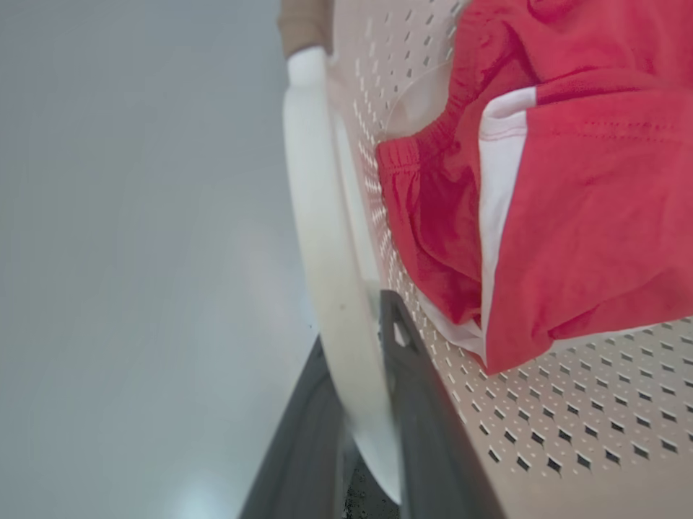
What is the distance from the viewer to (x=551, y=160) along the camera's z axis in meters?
0.137

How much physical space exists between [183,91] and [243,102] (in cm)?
5.7

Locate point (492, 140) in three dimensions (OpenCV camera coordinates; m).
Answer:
(0.060, -0.049, 0.142)

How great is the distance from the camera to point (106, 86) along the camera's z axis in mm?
352

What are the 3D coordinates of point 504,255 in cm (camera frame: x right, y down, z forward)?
(6.7, -0.2, 14.6)

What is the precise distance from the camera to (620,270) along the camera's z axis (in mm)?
137

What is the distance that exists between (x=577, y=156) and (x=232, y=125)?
310 mm

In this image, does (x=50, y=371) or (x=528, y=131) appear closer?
(x=528, y=131)

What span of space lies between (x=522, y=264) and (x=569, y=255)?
2.0 cm

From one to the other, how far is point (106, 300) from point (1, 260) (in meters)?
0.127

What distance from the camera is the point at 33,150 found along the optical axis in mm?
366

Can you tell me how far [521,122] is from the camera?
0.451 feet

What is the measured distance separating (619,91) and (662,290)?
0.088 meters

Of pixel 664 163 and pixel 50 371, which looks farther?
pixel 50 371

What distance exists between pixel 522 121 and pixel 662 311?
110mm

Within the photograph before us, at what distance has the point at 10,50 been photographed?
0.357 meters

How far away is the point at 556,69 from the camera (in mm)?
145

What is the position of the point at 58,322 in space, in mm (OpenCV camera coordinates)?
(-282, 62, 356)

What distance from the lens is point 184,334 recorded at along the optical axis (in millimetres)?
338

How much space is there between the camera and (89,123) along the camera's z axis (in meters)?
0.358

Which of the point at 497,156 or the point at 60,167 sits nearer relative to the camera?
the point at 497,156
